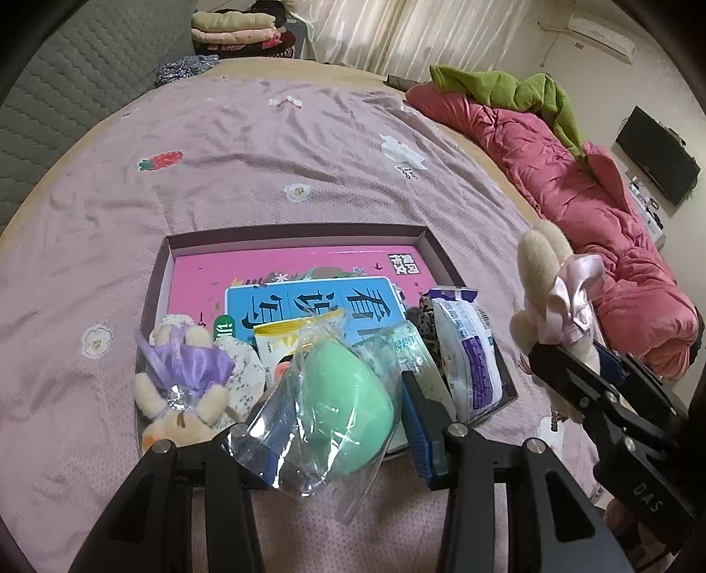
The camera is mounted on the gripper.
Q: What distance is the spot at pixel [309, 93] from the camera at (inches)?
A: Approx. 22.0 inches
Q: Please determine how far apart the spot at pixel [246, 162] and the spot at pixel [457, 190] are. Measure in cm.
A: Approx. 37.1 centimetres
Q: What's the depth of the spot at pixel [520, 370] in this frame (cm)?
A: Approx. 27.3 centimetres
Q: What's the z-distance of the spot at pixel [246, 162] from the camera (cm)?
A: Approx. 33.0 centimetres
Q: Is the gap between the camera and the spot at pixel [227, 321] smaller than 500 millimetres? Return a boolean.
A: True
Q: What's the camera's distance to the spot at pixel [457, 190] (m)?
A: Approx. 0.446 metres
